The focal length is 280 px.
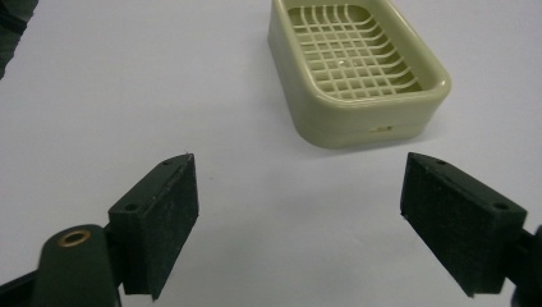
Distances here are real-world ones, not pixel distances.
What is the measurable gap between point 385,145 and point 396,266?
69 mm

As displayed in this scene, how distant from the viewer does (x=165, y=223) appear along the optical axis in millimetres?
74

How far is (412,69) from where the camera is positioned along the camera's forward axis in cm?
17.3

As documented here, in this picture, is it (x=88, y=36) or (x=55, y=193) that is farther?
(x=88, y=36)

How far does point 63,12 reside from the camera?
0.222 metres

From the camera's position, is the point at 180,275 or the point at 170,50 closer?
the point at 180,275

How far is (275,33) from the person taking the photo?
0.629 feet

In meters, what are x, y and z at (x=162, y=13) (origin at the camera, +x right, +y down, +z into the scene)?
(-0.089, -0.116, 0.228)

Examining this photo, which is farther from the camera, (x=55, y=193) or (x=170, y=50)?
(x=170, y=50)

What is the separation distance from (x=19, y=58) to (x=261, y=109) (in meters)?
0.172

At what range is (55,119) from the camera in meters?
0.164

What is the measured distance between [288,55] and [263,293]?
0.428 feet

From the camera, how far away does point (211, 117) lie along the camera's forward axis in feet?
0.562

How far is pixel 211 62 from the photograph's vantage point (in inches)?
7.82

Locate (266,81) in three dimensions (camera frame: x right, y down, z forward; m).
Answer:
(-0.003, -0.050, 0.191)

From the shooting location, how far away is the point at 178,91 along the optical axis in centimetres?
18.2

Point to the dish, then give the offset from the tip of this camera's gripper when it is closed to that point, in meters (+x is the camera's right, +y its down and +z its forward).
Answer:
[358,68], offset (0.047, -0.063, 0.066)

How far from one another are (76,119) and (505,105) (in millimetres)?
280
